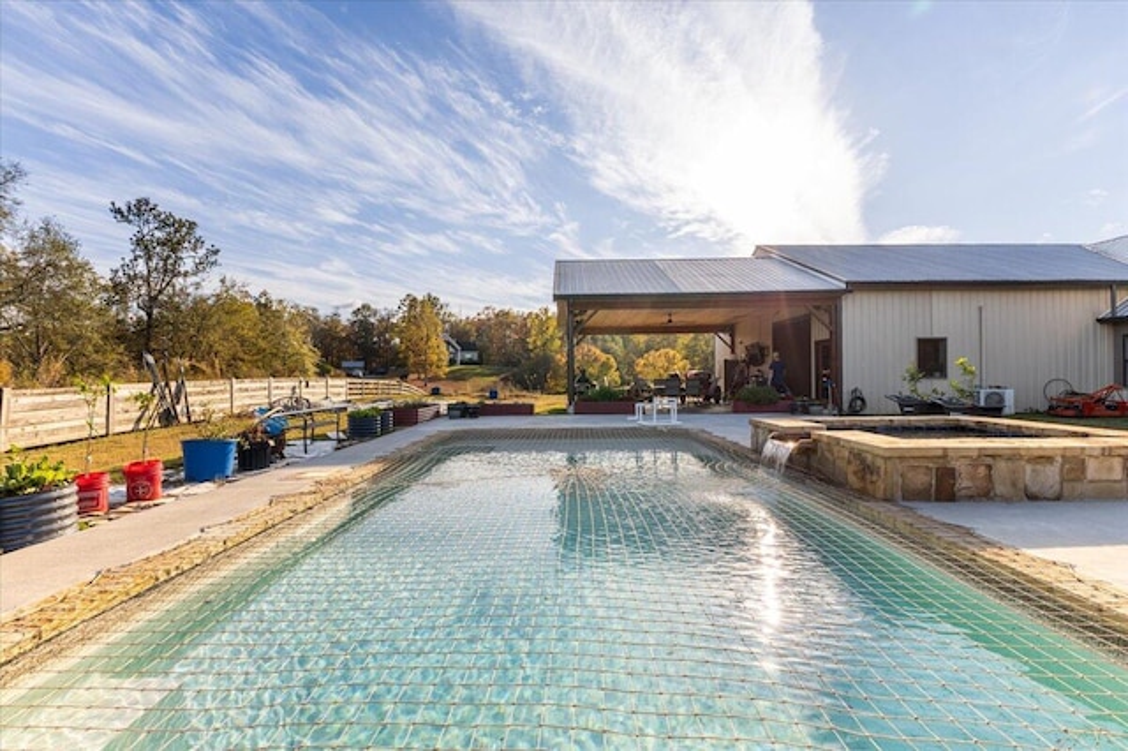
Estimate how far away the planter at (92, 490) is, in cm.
459.4
